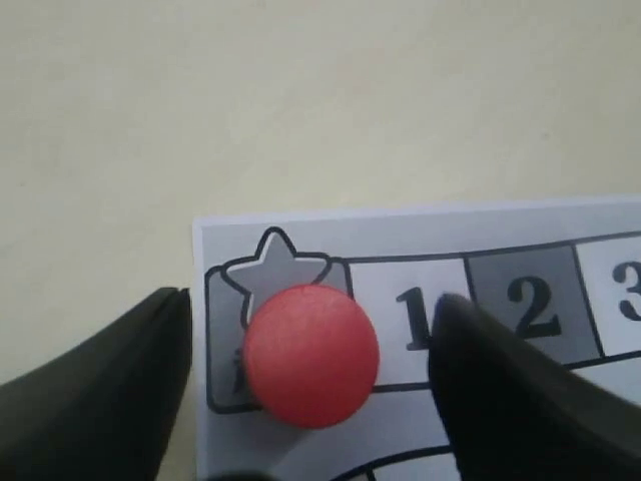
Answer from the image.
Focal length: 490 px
[request] Please report the distance between the lens and the spot at pixel (219, 383). I need it in cm.
[reply] 16.6 cm
[request] Please report the distance between the lens and the spot at pixel (456, 39). I need it in cm.
[reply] 23.3 cm
[request] Please report the distance between the lens and the spot at pixel (325, 376). I need it in cm.
[reply] 11.8 cm
[request] Please report the distance between the lens and the spot at pixel (388, 122). I need it in cm.
[reply] 21.2 cm
